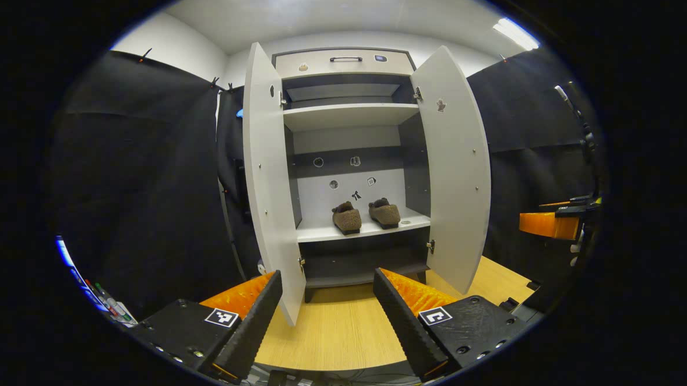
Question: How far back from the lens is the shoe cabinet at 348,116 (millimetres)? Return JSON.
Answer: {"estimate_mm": 616}

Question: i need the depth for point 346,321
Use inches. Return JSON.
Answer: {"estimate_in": 18.4}

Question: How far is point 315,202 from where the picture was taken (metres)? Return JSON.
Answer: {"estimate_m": 0.803}

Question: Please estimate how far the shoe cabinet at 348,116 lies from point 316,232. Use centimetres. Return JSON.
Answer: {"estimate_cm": 47.1}

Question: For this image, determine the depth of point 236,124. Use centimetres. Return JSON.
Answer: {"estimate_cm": 97.3}

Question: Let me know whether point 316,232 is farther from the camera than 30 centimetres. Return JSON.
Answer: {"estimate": true}

